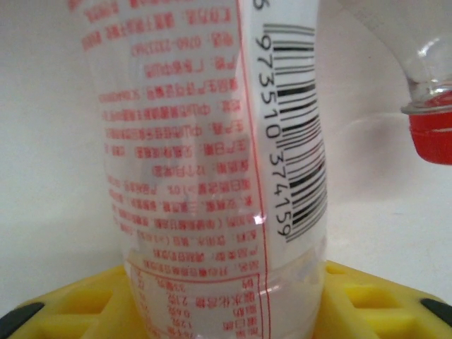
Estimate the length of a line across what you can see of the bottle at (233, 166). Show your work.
Physical size ≈ 4.9 cm
Edges: (107, 172), (325, 163)
Size in pixels = sqrt((325 - 107)^2 + (172 - 163)^2) = 218 px
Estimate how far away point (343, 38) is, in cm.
10.4
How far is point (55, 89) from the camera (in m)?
0.091
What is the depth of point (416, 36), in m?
0.109
